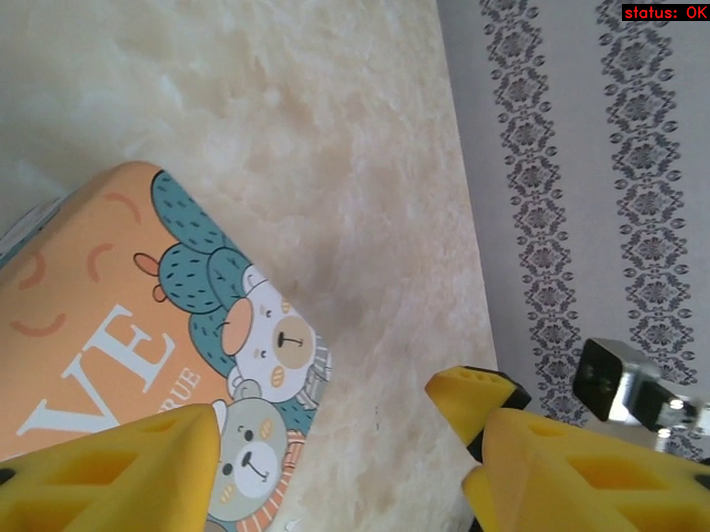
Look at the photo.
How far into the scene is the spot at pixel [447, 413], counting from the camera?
31.2 cm
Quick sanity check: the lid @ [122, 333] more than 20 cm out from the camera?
No
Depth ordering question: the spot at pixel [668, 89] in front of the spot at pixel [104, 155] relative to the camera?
No
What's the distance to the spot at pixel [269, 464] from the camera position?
17.2 cm
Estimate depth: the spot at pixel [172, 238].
14.5 cm
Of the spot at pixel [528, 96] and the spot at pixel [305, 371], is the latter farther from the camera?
No
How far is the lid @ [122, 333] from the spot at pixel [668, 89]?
63.0 cm
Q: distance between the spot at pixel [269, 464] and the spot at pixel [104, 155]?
15.6 cm
